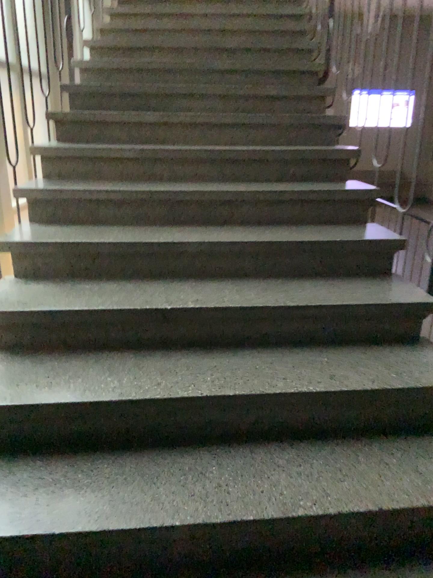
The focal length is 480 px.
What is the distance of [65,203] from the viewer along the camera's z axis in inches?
83.7

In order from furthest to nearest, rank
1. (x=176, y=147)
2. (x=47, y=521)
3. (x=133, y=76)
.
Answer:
(x=133, y=76)
(x=176, y=147)
(x=47, y=521)

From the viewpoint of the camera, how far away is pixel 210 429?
1.46 meters

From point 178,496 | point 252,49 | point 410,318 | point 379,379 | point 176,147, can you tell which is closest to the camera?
point 178,496

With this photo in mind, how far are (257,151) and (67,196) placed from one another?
0.99 metres

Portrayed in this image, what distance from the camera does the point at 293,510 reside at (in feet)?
3.92

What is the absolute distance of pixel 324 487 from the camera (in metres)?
1.26

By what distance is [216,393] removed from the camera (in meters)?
1.43

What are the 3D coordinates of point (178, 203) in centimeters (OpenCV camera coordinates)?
(-17, -36, 215)

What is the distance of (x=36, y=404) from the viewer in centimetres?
138

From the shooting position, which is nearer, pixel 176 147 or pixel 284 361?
pixel 284 361

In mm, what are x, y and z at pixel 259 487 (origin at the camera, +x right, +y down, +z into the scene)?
(114, 536, 1256)

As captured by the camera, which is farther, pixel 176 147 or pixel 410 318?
pixel 176 147

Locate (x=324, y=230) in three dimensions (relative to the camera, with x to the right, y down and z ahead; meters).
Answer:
(0.49, -0.23, 2.13)

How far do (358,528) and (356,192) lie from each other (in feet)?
4.79

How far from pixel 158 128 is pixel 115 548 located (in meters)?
2.12

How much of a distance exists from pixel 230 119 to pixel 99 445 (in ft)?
6.67

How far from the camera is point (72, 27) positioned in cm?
340

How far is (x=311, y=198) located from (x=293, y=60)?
1.62m

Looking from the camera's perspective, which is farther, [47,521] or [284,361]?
[284,361]

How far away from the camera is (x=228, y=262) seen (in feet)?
6.38

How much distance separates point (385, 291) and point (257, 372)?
0.63m

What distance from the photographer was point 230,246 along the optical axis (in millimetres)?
1925
